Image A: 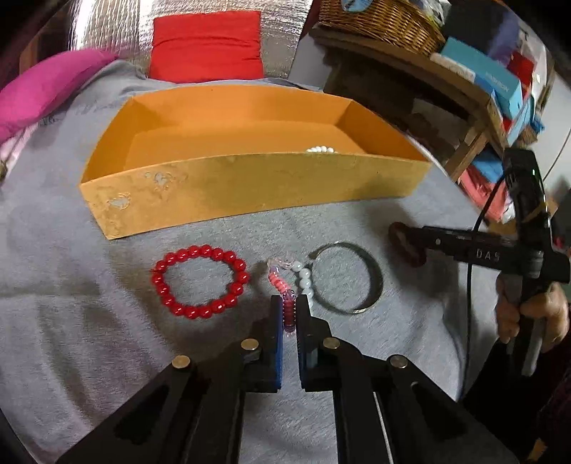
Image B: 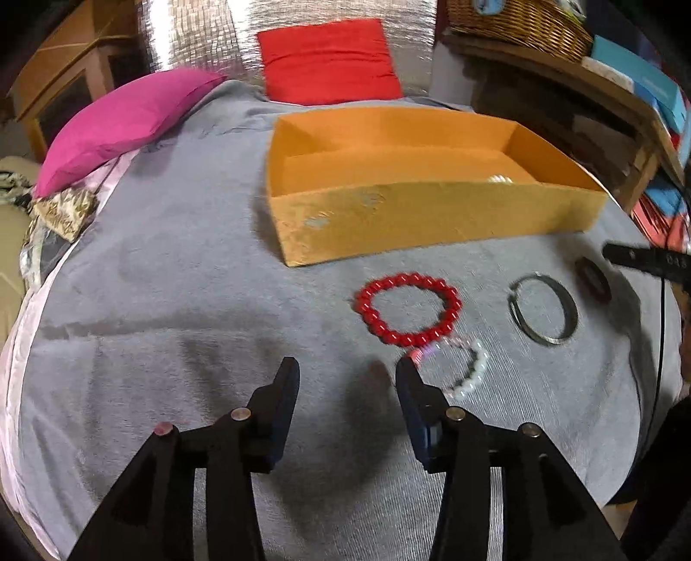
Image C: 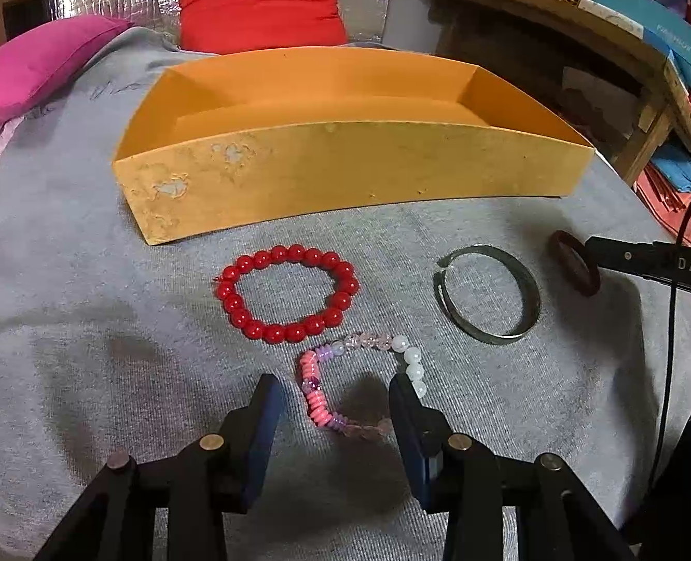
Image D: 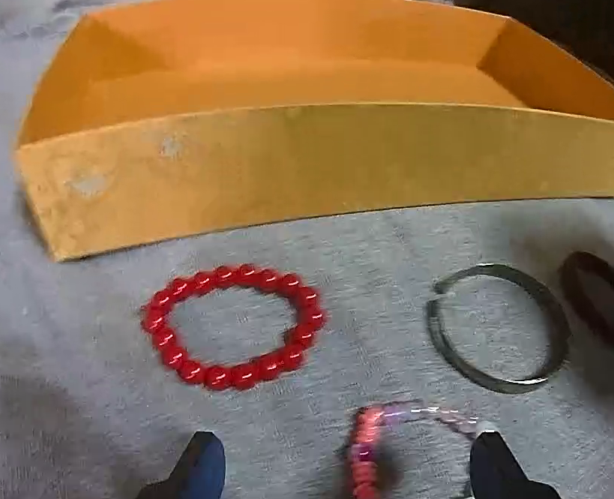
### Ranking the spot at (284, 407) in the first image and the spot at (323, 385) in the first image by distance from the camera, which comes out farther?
It would be the spot at (284, 407) in the first image.

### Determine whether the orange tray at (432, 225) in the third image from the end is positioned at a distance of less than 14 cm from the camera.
no

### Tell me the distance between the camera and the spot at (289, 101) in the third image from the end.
The depth is 55.4 cm.

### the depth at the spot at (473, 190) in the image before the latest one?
Its depth is about 21.4 cm.

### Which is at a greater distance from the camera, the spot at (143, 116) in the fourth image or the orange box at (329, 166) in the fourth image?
The spot at (143, 116) in the fourth image, I'd say.

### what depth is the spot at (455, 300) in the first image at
Estimated at 18.2 cm.

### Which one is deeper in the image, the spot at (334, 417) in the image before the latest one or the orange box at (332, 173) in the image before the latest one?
The orange box at (332, 173) in the image before the latest one is deeper.

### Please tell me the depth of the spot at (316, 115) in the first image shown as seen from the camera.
It's about 33.1 cm away.

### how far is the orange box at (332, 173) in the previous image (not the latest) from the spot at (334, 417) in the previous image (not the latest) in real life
Around 12.5 cm, point to point.

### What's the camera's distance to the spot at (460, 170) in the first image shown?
It's 52.1 cm away.

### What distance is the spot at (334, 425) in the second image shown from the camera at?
13.1 cm.

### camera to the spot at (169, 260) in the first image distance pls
14.2 cm or so.

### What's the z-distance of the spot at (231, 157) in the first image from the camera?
It's 13.3 cm away.

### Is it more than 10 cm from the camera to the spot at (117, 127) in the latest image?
yes

